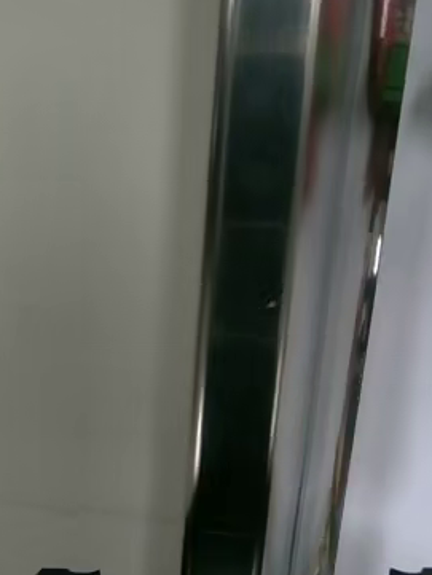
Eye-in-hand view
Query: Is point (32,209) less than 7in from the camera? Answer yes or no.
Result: yes
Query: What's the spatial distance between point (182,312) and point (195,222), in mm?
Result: It's about 17mm.
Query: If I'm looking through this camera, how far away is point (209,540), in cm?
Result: Maybe 9cm.
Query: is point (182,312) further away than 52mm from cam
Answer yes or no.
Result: yes
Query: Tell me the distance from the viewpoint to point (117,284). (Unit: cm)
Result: Close to 11cm.
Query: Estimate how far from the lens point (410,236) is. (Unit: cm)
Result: Looks like 10cm.
